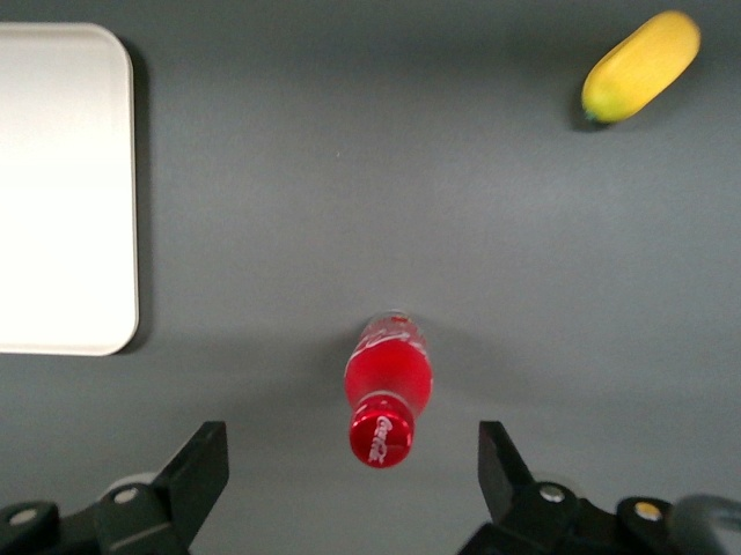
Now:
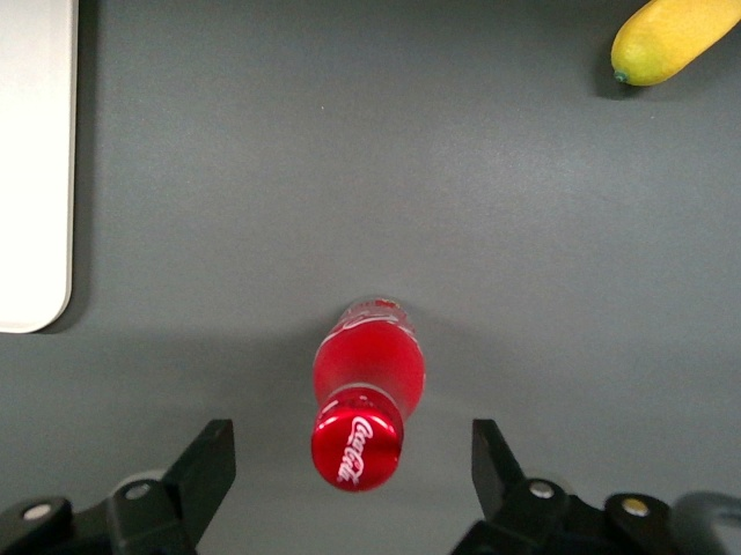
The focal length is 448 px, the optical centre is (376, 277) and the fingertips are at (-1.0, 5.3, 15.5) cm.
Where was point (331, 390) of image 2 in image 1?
[361, 396]
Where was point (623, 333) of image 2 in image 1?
[607, 333]
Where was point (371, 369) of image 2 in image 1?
[389, 380]
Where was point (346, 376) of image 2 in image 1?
[371, 386]
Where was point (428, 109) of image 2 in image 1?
[428, 150]
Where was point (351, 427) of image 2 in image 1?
[376, 423]
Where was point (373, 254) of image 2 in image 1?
[387, 276]
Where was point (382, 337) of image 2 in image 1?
[397, 353]
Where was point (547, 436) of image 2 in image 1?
[543, 423]
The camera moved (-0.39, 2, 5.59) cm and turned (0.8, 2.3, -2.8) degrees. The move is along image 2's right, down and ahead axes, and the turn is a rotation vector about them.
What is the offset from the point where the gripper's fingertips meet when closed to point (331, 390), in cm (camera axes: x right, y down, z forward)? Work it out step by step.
Same point in image 1: (361, 396)
Lens distortion: small
Corrected for the turn = (361, 396) rotated by (-0.8, -2.3, 2.8) degrees = (337, 402)
Disparity in y = 402 - 390 = 12 px
Pixels from centre = 402 - 277 = 125 px
Depth = (focal length · move down - pixels from centre · move ahead) / disparity = (448 · 2 - 125 · 5.59) / 12 = (896 - 698.75) / 12 = 197.25 / 12 = 16.4 cm
Right of the camera = (x - centre x) · depth / focal length = (331 - 376) · 16.4 / 448 = -1.6 cm
Down from the camera = (y - centre y) · depth / focal length = (390 - 277) · 16.4 / 448 = 4.1 cm
Offset = (right, down, depth) - fingertips = (-1.6, 4.1, 16.4) - (-1.0, 5.3, 15.5) = (-0.6, -1.2, 0.9) cm
If I closed now, would that point be between the fingertips? maybe
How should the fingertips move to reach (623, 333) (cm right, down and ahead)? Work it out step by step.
Same point in image 1: (607, 333)
Lens distortion: small
Corrected for the turn = (607, 333) rotated by (-0.8, -2.3, 2.8) degrees = (582, 349)
Disparity in x = 582 - 623 = -41 px
Pixels from centre = 582 - 376 = 206 px
Depth = (focal length · move right - pixels from centre · move ahead) / disparity = (448 · (-0.39) - 206 · 5.59) / (-41) = (-174.72 - 1151.54) / (-41) = -1326.26 / (-41) = 32.3 cm
Right of the camera ≈ 18.1 cm
Down from the camera ≈ 4.1 cm
Offset = (right, down, depth) - fingertips = (18.1, 4.1, 32.3) - (-1.0, 5.3, 15.5) = (19.1, -1.2, 16.8) cm
If I closed now, would that point be between the fingertips? no
